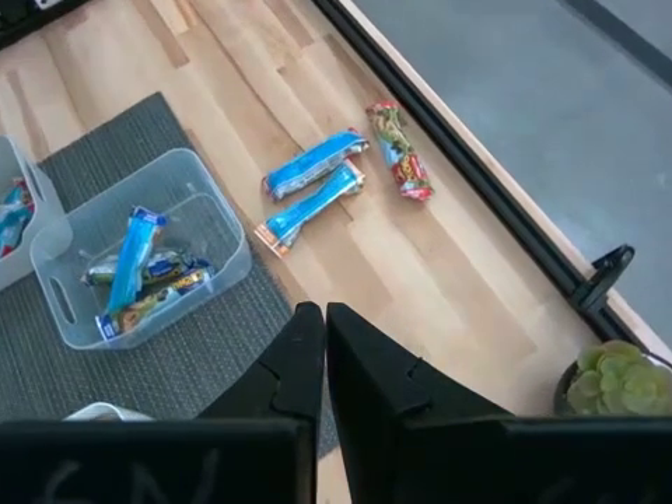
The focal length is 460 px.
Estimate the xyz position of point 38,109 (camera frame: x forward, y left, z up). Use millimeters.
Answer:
(585, 409, 196)

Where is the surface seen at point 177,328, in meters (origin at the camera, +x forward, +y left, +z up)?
(0.477, 0.171, -0.082)

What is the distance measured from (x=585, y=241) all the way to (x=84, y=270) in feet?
4.344

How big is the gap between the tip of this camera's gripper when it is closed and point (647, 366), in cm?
36.3

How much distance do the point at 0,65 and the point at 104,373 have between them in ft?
1.630

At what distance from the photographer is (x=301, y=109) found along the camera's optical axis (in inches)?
22.06

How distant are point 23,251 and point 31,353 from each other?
0.115 meters

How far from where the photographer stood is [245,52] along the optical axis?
59.6cm

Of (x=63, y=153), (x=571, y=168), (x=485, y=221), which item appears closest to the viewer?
(x=485, y=221)

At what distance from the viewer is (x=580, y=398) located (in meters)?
0.381

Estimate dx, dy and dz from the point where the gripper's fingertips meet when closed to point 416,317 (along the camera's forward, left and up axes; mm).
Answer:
(362, -80, -48)

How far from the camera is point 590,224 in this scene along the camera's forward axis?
138.6 centimetres

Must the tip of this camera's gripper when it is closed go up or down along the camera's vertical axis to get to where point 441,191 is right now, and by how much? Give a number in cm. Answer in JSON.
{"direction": "up", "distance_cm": 8.5}

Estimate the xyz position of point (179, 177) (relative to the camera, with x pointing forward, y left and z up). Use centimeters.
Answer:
(49.1, 17.3, 8.3)

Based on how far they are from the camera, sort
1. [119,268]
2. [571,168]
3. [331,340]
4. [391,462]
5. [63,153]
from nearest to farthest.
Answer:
[391,462] → [331,340] → [119,268] → [63,153] → [571,168]

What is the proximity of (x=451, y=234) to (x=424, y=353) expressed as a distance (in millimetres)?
129

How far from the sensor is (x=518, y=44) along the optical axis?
63.65 inches

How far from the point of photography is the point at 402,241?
0.498 metres

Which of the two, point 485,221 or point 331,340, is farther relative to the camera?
point 485,221

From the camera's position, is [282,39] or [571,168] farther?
[571,168]

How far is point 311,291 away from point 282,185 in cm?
12.3

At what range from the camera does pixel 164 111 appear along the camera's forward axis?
570 millimetres

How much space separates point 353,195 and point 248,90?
0.663 ft

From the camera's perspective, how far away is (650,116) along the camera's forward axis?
4.927 feet

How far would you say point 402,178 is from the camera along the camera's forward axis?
0.501m

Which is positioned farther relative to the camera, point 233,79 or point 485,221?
point 233,79

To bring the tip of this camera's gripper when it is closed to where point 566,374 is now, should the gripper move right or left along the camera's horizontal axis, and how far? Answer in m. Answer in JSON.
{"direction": "right", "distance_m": 0.197}
